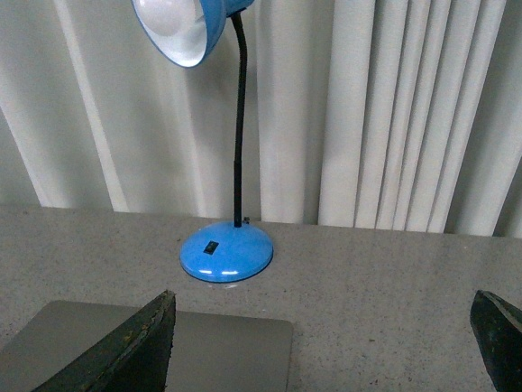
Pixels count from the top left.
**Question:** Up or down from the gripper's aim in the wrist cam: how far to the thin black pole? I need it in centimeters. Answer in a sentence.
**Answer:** According to the wrist camera, the thin black pole sits relative to the claw's center line at 6.7 centimetres up.

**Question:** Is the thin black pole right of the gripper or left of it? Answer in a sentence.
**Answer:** With respect to the fingers, the thin black pole is located on the left.

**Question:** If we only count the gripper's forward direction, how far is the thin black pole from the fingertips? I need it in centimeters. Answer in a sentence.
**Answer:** The fingertips would draw level with the thin black pole after a forward move of 40.2 centimetres.

